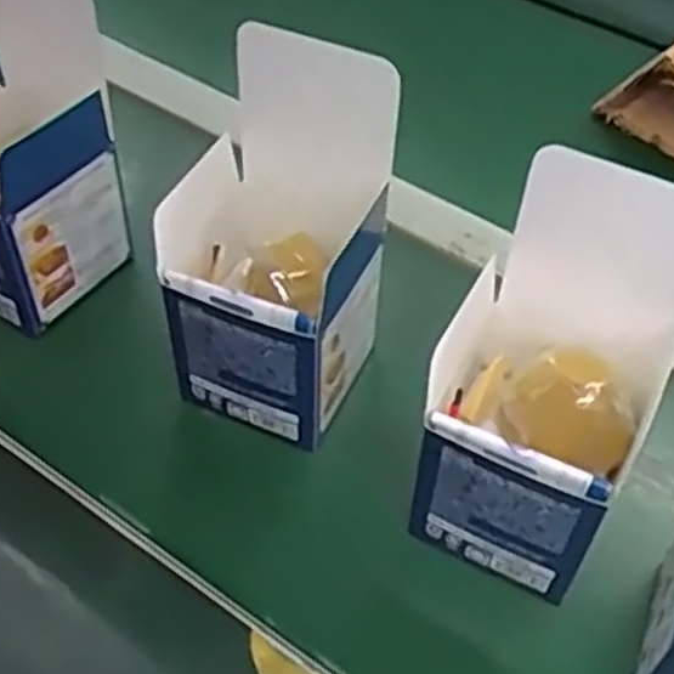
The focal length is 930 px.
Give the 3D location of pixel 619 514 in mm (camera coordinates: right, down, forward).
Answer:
(146, 91, 476)

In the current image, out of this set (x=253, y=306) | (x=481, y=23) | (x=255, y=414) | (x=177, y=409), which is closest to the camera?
(x=253, y=306)

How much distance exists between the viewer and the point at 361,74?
0.40 m

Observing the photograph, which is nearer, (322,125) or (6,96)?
(322,125)

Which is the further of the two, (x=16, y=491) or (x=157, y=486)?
(x=157, y=486)

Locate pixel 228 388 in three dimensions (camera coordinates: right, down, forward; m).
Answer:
(-0.055, 0.026, 0.476)

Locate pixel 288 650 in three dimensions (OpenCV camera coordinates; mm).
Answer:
(-22, 140, 417)

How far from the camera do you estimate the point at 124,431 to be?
565 mm

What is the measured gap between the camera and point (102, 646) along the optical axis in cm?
41.8

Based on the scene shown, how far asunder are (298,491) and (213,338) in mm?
175

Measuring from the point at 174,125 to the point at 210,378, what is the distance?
265 mm

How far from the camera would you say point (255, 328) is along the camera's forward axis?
0.43m

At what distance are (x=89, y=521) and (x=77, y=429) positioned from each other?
0.439 feet

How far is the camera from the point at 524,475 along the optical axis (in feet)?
1.24

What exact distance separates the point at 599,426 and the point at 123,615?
22.8cm

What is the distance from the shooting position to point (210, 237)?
18.14 inches

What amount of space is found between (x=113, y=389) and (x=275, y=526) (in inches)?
5.44

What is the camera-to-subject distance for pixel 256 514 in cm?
59.5

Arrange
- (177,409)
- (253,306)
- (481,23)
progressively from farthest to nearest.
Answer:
1. (481,23)
2. (177,409)
3. (253,306)

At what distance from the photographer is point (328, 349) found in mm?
445

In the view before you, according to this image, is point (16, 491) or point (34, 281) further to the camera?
point (34, 281)

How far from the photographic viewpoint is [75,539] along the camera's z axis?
1.432 feet

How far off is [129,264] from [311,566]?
0.23 metres
